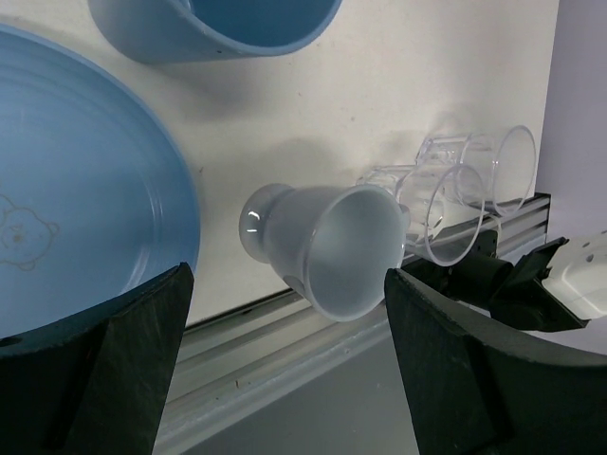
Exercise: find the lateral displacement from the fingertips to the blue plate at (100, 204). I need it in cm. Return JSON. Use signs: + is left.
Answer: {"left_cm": 11.5}
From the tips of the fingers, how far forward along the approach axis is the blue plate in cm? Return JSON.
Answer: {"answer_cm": 6.8}
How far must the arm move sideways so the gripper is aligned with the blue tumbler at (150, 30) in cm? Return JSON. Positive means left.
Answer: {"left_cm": 5.4}
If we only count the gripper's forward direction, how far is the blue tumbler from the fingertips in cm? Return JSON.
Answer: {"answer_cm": 6.8}
